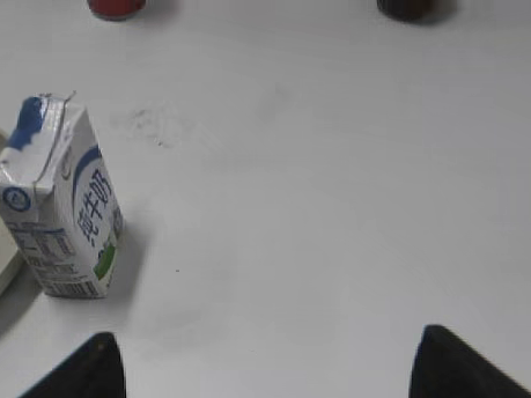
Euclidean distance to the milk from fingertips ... 176 mm
